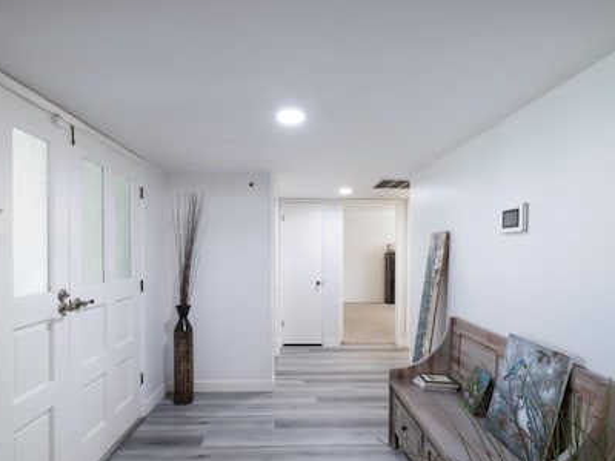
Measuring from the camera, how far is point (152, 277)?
12.2 feet

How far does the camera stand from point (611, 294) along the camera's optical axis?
160 cm

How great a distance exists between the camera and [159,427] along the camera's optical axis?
320 centimetres

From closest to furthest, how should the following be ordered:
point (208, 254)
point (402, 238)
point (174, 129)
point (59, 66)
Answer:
point (59, 66) < point (174, 129) < point (208, 254) < point (402, 238)

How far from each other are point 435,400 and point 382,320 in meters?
5.79

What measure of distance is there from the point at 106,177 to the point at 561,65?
266cm

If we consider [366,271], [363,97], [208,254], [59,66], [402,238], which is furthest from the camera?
[366,271]

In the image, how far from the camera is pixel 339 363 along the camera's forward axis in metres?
5.18

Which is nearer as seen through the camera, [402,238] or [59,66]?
[59,66]

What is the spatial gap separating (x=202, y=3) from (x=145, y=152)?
2.21m

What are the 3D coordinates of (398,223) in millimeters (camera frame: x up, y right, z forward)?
(84, 1311, 6047)

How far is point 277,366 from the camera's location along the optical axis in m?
5.04

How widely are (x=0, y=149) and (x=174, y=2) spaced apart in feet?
3.60

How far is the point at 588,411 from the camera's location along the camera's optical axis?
1.60 meters

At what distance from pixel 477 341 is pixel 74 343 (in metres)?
2.45

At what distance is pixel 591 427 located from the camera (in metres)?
1.54

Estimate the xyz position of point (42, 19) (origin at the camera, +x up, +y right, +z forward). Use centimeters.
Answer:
(69, -88, 138)

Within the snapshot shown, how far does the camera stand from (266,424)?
328 cm

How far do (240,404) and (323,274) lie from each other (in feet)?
9.27

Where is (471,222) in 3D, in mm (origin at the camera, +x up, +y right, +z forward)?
(50, 1132, 2920)

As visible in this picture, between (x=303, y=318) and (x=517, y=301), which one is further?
(x=303, y=318)

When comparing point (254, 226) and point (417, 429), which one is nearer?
point (417, 429)

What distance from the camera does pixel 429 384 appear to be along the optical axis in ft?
9.00
